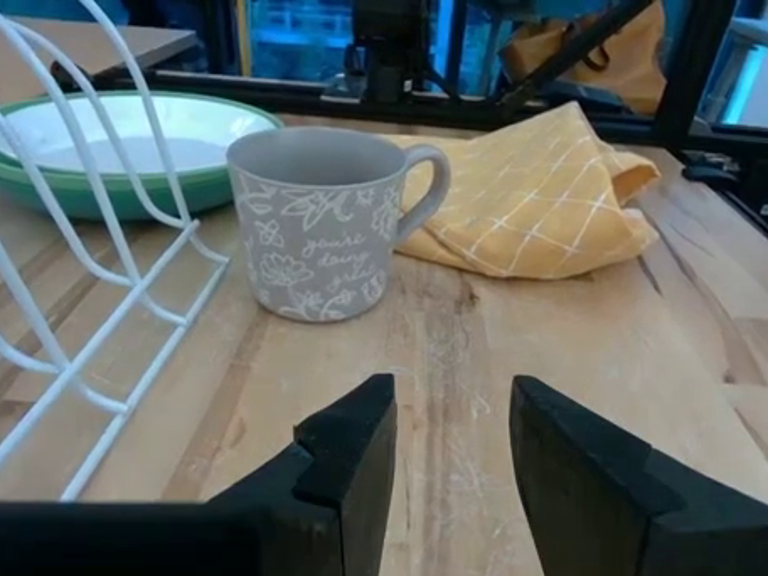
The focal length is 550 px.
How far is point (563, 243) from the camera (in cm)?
36.4
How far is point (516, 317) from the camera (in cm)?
35.3
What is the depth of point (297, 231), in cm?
29.0
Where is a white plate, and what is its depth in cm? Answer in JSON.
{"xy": [206, 123], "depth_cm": 54.8}
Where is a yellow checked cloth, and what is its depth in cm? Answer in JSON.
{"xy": [531, 219], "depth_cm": 37.1}
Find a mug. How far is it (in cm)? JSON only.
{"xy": [334, 277], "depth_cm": 31.2}
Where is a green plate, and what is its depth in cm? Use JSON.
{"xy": [206, 184], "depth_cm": 40.6}
